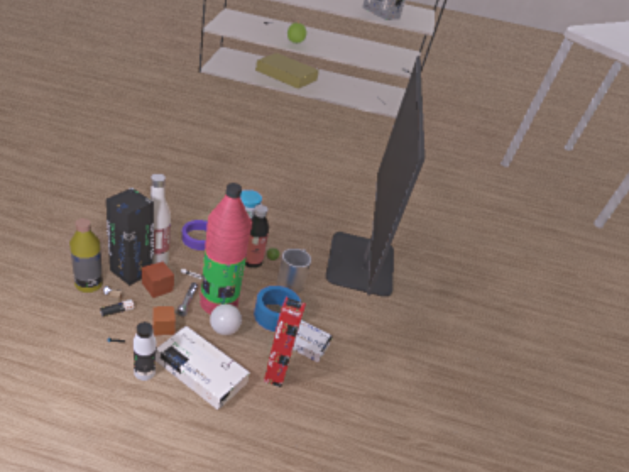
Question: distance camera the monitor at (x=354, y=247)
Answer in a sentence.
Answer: Along the camera's viewing axis, the monitor at (x=354, y=247) is 1.47 meters out.

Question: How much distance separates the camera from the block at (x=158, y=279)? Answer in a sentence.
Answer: From the lens, the block at (x=158, y=279) is about 1.15 meters away.

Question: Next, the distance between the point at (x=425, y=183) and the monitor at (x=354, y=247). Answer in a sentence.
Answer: A straight line from the point at (x=425, y=183) to the monitor at (x=354, y=247) would be 0.50 meters long.

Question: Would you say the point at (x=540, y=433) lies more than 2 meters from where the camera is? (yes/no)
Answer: no

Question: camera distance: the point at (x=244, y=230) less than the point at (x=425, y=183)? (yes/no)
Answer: yes

